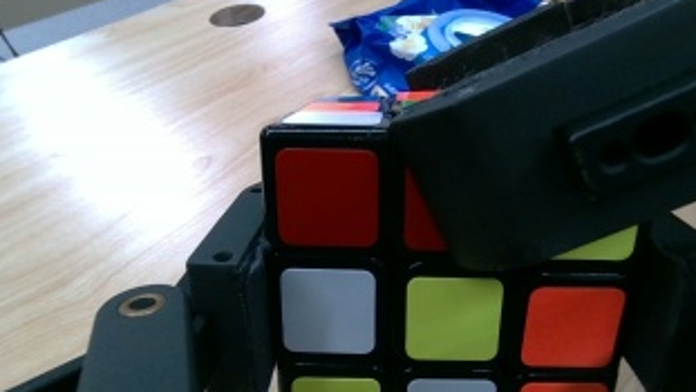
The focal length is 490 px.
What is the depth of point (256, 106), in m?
0.319
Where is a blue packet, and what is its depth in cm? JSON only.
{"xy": [392, 39], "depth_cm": 30.8}
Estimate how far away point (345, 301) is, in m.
0.082
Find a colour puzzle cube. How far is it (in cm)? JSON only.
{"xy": [441, 357], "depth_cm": 8.4}
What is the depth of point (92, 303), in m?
0.209
